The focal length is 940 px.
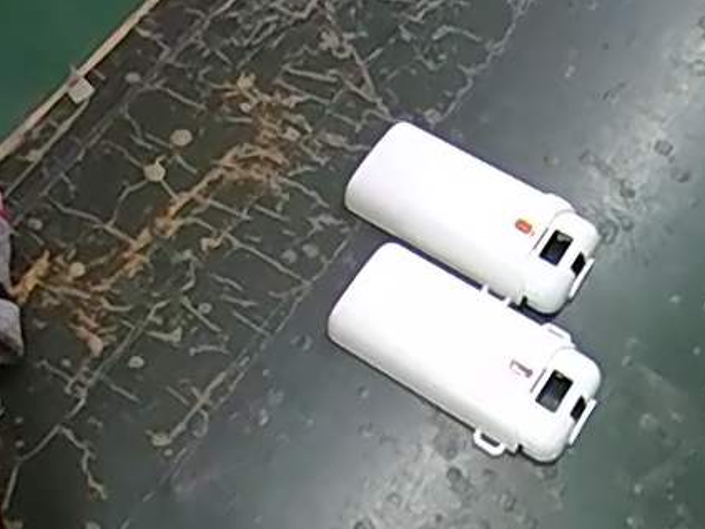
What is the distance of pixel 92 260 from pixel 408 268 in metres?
0.121

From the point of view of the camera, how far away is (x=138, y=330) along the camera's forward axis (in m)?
0.347

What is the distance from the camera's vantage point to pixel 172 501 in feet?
1.038

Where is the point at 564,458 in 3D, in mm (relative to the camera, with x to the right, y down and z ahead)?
(72, 66, 323)

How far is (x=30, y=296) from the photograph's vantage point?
1.158 feet

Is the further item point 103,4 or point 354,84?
point 103,4

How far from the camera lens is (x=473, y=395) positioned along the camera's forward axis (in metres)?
0.328

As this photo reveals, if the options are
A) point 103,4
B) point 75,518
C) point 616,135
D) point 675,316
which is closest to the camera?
point 75,518

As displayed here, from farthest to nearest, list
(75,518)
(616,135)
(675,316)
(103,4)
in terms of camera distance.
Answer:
(103,4), (616,135), (675,316), (75,518)

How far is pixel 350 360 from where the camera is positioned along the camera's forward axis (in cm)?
34.1

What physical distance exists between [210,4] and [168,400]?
18.7 centimetres

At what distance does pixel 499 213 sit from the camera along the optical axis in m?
0.353

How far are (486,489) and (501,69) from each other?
0.180 m

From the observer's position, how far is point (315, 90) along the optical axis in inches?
15.65

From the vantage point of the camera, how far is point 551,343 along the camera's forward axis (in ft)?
1.083

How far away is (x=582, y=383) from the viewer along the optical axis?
32.4 cm

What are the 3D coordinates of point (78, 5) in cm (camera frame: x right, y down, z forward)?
(-47.5, -44.9, 163.3)

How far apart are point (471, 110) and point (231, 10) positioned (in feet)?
0.389

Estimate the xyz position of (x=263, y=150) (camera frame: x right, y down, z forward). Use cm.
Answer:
(-3.6, -4.6, 38.3)

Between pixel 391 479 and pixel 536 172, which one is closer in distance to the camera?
pixel 391 479

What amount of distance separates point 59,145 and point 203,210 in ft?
0.227

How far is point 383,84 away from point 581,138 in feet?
0.279

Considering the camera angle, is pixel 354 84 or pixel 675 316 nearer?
pixel 675 316
